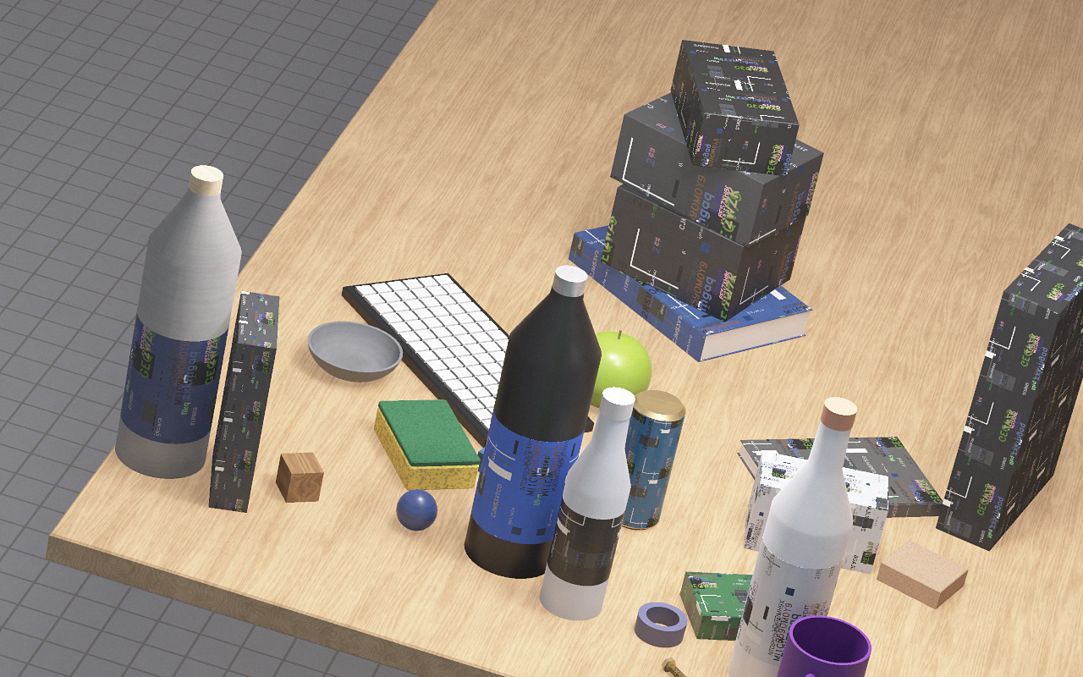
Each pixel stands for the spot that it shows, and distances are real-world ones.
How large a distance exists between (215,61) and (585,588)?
237.0 cm

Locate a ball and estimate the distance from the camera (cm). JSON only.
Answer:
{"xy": [416, 509], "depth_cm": 372.3}

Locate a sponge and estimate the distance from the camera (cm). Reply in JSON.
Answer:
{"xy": [426, 444], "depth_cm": 382.1}

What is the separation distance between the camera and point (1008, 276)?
4435 millimetres

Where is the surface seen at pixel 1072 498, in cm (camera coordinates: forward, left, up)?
(403.7, -54.8, -16.5)

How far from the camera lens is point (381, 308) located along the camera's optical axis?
4.07 m

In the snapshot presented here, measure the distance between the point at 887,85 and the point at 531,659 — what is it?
1.42m

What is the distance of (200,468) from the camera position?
3768mm

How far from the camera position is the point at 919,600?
380.9 centimetres

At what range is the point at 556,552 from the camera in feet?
11.96

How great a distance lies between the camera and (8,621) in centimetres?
453.7

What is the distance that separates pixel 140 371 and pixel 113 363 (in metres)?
1.38

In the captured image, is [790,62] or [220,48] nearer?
[790,62]

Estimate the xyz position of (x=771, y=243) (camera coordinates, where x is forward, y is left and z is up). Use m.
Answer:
(4.162, -0.244, 0.101)

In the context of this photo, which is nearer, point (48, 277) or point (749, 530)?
point (749, 530)

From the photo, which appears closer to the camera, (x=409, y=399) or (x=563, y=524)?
(x=563, y=524)

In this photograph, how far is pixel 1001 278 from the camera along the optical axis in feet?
14.52

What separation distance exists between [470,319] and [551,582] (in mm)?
497

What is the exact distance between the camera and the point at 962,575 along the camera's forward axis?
3830 mm
